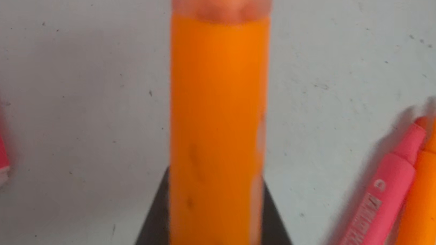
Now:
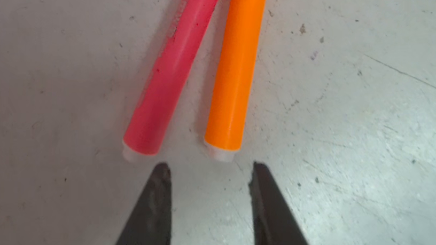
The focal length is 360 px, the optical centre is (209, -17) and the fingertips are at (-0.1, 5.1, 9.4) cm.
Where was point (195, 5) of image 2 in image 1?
[375, 230]
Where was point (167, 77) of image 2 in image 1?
out of view
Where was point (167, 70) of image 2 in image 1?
out of view
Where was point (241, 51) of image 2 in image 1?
out of view
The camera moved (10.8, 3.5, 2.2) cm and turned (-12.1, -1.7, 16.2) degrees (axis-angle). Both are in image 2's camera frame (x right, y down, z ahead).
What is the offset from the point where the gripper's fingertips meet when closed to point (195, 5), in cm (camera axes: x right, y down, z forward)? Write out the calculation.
In image 1: (375, 230)
Lens distortion: small
Without the rotation = (375, 230) rotated by (12.1, 1.7, -16.2) degrees = (419, 84)
Parallax in x = 419 - 195 = 224 px
Pixels from centre = 419 - 209 = 210 px
Depth = (focal length * move right - pixels from centre * move ahead) / parallax = (360 * 10.8 - 210 * 2.2) / 224 = (3888 - 462) / 224 = 3426 / 224 = 15.3 cm
Right of the camera = (x - centre x) * depth / focal length = (195 - 209) * 15.3 / 360 = -0.6 cm
Down from the camera = (y - centre y) * depth / focal length = (5 - (-17)) * 15.3 / 360 = 0.9 cm
From the fingertips = (right, down, depth) - fingertips = (-0.6, 0.9, 15.3) - (-0.1, 5.1, 9.4) = (-0.5, -4.2, 5.9) cm
Would closing now pinch that exact spot? no
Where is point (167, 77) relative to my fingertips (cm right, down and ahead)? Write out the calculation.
In image 1: out of view, so can't triangulate
Depth by eye ~ 15.0 cm
Right of the camera ~ -1.8 cm
Down from the camera ~ 3.7 cm
From the fingertips = (right, down, depth) - fingertips = (-1.8, 3.7, 15.0) - (-0.1, 5.1, 9.4) = (-1.7, -1.4, 5.6) cm
Would closing now pinch that exact spot? no
